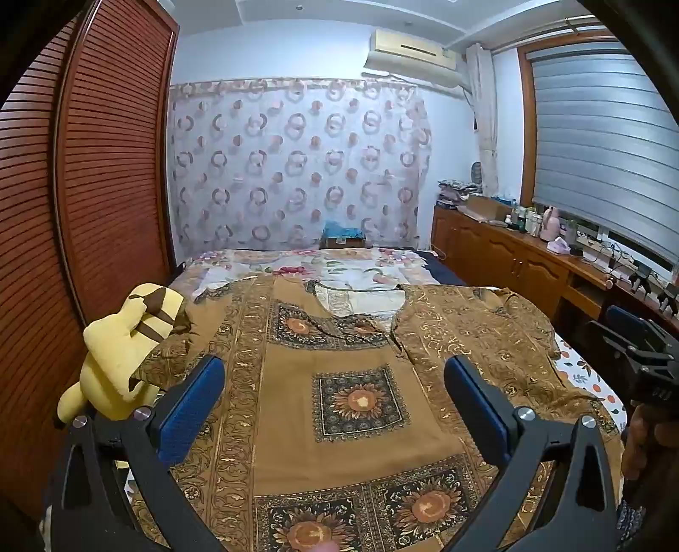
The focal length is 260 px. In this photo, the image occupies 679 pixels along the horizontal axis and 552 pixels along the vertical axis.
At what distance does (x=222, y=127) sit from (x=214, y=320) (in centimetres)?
206.1

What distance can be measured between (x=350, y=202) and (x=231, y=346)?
77.63 inches

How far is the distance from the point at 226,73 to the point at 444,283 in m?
2.25

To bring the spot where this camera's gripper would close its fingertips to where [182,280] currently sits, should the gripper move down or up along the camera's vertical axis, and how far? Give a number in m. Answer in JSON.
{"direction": "up", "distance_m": 0.065}

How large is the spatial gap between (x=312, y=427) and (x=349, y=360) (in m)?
0.11

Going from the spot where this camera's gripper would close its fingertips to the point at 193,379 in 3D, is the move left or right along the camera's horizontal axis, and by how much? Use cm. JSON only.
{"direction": "left", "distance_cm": 5.2}

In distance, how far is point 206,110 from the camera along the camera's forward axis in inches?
63.57

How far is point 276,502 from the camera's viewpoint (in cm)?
15.2

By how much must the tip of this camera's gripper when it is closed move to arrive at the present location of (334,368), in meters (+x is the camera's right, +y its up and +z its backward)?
(0.001, -0.061, -0.177)

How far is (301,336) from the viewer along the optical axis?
0.34m

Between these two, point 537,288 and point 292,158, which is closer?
point 537,288

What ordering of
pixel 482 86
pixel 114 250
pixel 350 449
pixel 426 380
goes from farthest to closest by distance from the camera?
1. pixel 482 86
2. pixel 114 250
3. pixel 426 380
4. pixel 350 449

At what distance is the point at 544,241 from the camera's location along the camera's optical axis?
126.8cm

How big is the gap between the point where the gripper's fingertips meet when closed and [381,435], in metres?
0.15

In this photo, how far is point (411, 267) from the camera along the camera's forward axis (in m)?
1.27

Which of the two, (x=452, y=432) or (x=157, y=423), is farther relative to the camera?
(x=452, y=432)

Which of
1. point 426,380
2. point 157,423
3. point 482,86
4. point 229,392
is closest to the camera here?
point 157,423

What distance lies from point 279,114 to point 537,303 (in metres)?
2.20

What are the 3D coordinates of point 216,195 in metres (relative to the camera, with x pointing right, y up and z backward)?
(-0.963, 0.759, -1.936)

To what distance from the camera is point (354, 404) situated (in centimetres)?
26.0

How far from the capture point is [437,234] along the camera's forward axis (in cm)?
224.6

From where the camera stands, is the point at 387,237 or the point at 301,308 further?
the point at 387,237

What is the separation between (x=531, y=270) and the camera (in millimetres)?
1179

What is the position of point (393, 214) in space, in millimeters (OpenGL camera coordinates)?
(513, 626, -2157)

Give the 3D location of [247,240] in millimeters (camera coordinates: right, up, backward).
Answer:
(-713, 396, -2102)

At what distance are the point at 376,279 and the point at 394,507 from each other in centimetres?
98.2

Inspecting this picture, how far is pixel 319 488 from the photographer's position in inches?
6.54
